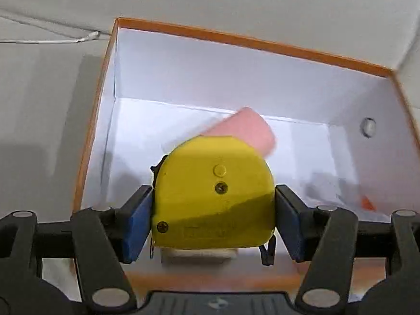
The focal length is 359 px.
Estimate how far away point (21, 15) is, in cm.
44.9
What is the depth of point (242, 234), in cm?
14.3
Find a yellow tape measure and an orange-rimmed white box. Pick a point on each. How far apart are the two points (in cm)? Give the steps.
Yellow tape measure: at (214, 196), depth ≈ 14.5 cm
Orange-rimmed white box: at (254, 47), depth ≈ 32.7 cm
Difference in the image plane ≈ 10.0 cm
Depth difference = 32.7 - 14.5 = 18.2 cm
Straight-line distance = √(difference in the image plane² + depth difference²) = √(10.0² + 18.2²) = 20.8 cm
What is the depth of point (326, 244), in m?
0.084
